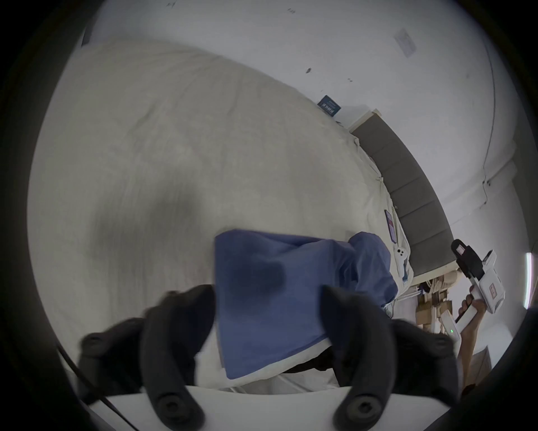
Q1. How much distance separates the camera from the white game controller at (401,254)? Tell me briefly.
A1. Close to 512mm.

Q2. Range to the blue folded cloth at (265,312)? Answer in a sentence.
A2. I'd estimate 145mm.

